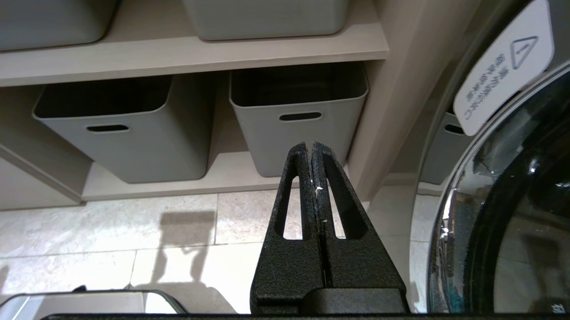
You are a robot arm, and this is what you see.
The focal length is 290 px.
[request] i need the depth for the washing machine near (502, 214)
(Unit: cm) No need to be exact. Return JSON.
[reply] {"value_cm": 26}
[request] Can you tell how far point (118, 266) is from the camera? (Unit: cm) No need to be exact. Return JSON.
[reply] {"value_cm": 73}
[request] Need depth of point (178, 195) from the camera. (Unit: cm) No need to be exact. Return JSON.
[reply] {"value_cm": 82}
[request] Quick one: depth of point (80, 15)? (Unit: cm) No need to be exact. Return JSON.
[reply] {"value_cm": 42}
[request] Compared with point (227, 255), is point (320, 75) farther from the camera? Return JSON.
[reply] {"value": true}
